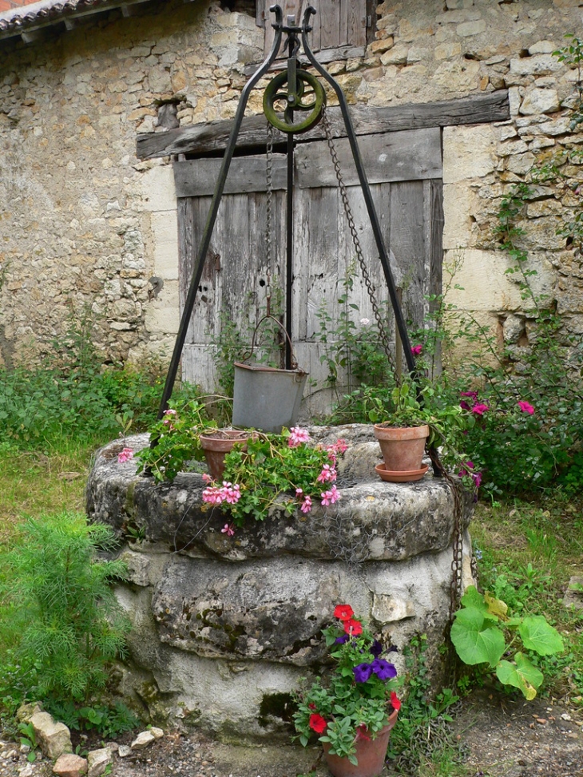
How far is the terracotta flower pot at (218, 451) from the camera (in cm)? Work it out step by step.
Opposite edges: (200, 435), (251, 435)
Actual span ≈ 18.0 cm
Apparent span = 251 − 200 = 51 px
Focal length ≈ 740 px
Depth = focal length × actual span / apparent span = 740 × 18.0 / 51 = 261.2 cm
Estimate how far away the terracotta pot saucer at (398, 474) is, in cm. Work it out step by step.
Opposite edges: (375, 470), (428, 471)
Actual span ≈ 19.1 cm
Apparent span = √((428 − 375)² + (471 − 470)²) = 53 px
Depth = focal length × actual span / apparent span = 740 × 19.1 / 53 = 266.7 cm
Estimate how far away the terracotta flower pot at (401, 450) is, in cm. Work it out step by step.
Opposite edges: (401, 427), (401, 482)
Actual span ≈ 19.9 cm
Apparent span = 482 − 427 = 55 px
Depth = focal length × actual span / apparent span = 740 × 19.9 / 55 = 267.7 cm
